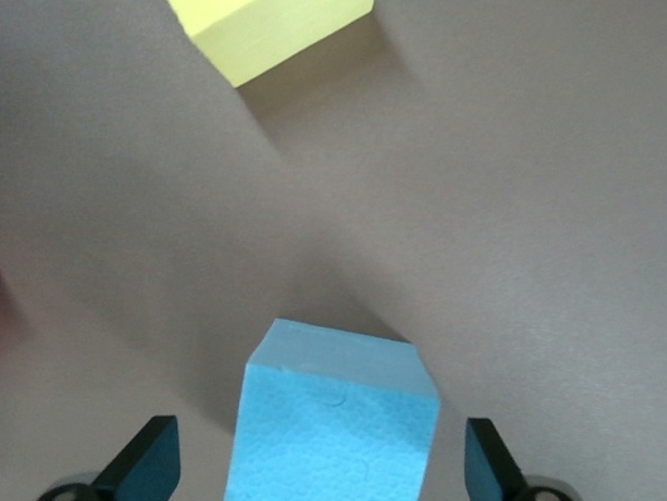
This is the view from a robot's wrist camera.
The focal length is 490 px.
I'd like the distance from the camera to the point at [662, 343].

200 mm

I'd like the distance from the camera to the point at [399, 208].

199 mm

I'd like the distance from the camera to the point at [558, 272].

199 mm

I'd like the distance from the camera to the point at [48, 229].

205 mm

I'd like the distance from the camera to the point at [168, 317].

206 mm

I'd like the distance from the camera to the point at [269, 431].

145 mm

